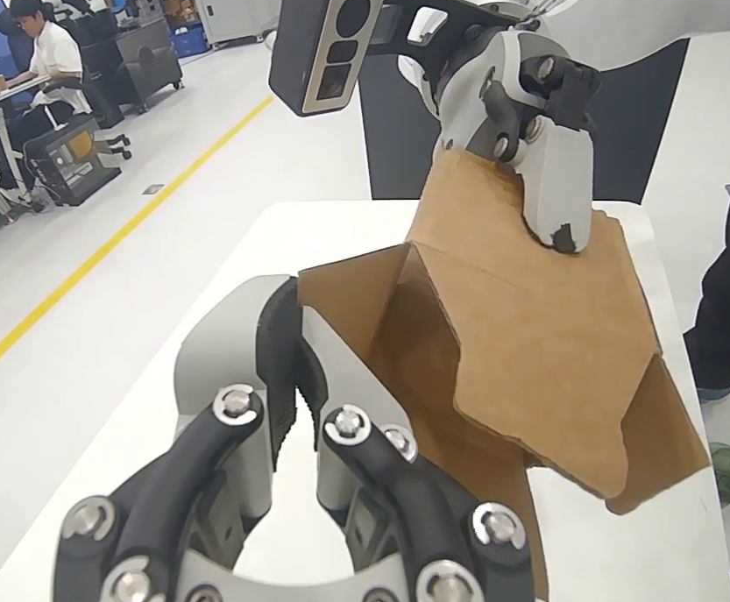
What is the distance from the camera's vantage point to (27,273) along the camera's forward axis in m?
1.976

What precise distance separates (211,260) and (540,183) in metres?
1.858

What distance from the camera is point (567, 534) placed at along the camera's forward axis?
341 mm

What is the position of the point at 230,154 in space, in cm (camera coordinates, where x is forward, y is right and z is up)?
(270.9, -89.0, 98.0)

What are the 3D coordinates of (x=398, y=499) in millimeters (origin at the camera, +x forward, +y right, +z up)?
(76, 6, -35)

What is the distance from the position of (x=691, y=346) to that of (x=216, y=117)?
3.379m

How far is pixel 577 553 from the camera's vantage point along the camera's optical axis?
330 millimetres

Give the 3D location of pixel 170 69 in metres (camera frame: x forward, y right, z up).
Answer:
(4.057, -1.979, 2.399)

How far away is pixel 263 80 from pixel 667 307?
4.194 meters

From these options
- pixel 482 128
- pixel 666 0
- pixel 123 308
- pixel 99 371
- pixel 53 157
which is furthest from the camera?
pixel 53 157

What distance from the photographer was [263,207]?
2.141m

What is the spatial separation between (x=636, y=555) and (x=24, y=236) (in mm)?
3133

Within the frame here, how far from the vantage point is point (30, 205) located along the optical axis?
2461mm

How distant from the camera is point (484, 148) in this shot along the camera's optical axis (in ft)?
0.650

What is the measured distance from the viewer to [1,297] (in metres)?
1.840

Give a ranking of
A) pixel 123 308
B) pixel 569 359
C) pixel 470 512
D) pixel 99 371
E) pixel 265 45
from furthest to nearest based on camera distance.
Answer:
pixel 265 45 → pixel 123 308 → pixel 99 371 → pixel 569 359 → pixel 470 512

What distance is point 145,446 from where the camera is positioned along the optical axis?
0.433 metres

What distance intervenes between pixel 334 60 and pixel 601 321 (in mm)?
152

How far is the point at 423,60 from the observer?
25.0 cm

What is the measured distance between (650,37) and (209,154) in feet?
9.445

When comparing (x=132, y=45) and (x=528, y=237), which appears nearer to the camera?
(x=528, y=237)

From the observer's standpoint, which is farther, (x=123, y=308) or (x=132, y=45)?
(x=132, y=45)

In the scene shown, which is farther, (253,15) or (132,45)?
(253,15)
